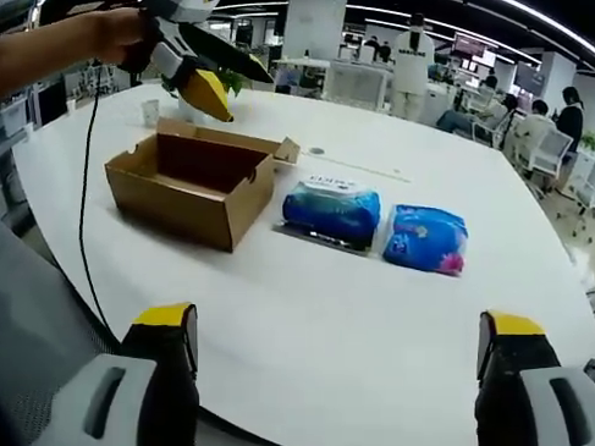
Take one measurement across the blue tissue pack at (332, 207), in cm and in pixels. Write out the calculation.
True span ≈ 13.9 cm
Endpoints: (290, 194), (378, 222)
Span in pixels = √((378 − 290)² + (222 − 194)²) = 92 px
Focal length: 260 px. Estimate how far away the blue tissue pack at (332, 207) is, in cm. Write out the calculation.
Depth = focal length × true span / span in pixels = 260 × 13.9 / 92 = 39.3 cm
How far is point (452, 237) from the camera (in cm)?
35.9
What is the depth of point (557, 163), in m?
2.159
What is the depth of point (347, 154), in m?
0.682
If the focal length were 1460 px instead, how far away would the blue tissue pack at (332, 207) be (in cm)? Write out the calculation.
Depth = focal length × true span / span in pixels = 1460 × 13.9 / 92 = 220.6 cm
